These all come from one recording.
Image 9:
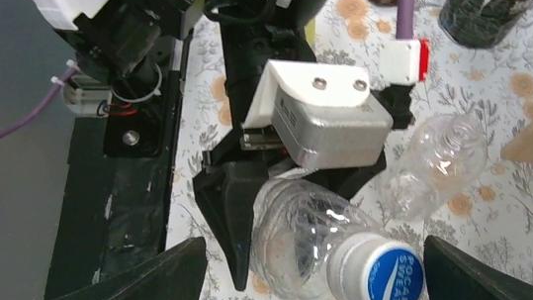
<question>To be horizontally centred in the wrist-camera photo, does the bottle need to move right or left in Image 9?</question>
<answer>left</answer>
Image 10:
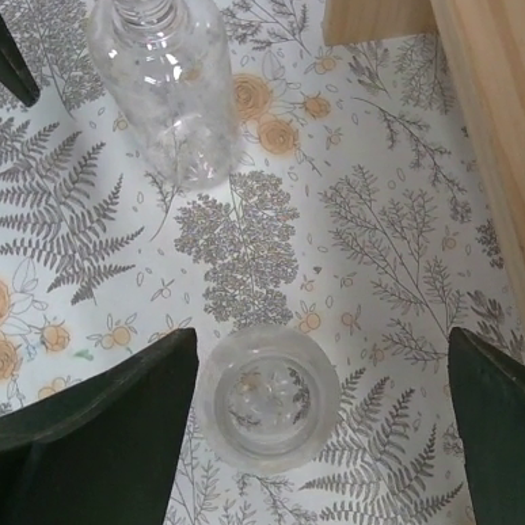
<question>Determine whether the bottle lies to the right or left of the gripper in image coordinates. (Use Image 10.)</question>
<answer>left</answer>
